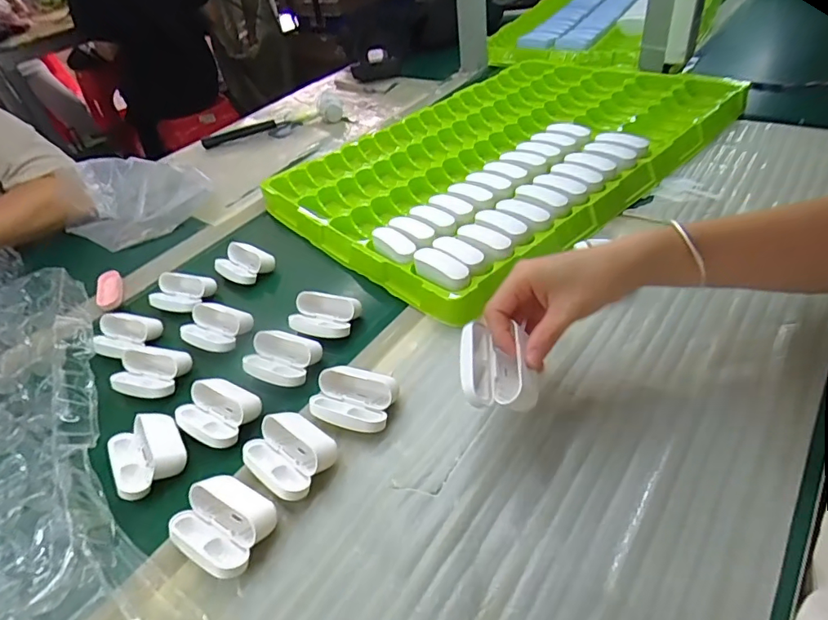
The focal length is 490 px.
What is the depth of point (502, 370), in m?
0.331
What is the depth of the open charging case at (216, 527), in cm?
33.7
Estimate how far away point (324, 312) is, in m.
0.478
